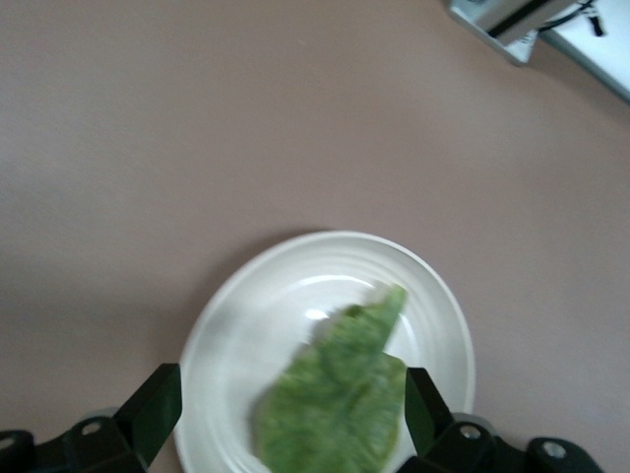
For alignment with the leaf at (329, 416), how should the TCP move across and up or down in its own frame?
Right 1.7 centimetres, then down 5.9 centimetres
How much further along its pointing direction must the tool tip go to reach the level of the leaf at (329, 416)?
7.8 centimetres
